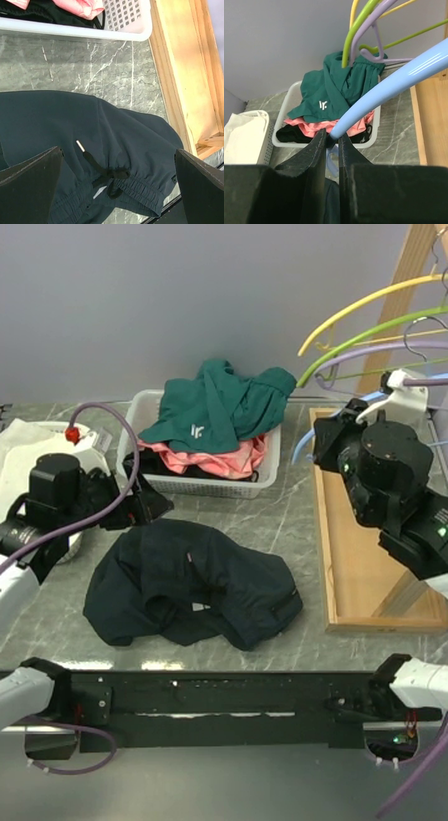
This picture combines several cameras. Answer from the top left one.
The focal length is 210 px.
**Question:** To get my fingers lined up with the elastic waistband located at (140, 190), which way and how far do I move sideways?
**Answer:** 31 mm to the right

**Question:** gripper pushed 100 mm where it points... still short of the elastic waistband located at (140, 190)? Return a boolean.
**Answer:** false

